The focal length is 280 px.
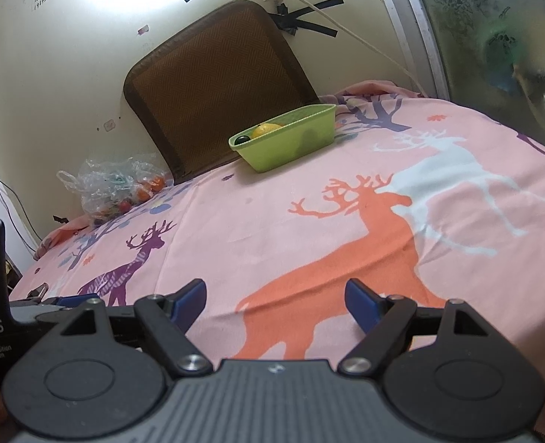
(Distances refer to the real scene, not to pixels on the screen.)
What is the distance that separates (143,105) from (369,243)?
2.007ft

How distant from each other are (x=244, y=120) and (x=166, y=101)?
7.51 inches

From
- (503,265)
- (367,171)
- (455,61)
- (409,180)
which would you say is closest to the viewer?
(503,265)

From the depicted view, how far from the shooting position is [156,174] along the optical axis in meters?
0.645

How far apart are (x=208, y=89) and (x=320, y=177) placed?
0.400 m

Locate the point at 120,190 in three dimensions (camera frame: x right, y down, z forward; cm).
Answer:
(-35.6, -7.1, 57.6)

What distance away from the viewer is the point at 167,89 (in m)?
0.555

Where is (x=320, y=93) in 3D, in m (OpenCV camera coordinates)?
(0.110, -0.294, 0.584)

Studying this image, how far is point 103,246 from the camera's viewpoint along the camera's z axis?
17.21 inches

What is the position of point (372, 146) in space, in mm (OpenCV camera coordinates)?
(126, -94, 326)

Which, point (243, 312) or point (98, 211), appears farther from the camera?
point (98, 211)

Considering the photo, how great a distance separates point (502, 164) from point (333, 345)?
0.220m

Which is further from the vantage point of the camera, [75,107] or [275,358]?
[75,107]

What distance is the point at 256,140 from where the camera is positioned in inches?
14.57

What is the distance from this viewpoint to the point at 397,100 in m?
0.421

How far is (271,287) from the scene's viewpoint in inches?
7.93

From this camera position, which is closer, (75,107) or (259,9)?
(259,9)

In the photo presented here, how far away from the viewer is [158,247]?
1.084ft

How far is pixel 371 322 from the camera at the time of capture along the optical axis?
108 millimetres

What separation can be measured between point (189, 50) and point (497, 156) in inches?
23.68

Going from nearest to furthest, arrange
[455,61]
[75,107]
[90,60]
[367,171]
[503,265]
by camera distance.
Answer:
[503,265] < [367,171] < [455,61] < [90,60] < [75,107]

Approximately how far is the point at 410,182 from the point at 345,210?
0.065 m

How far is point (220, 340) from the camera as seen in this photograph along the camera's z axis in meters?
0.177
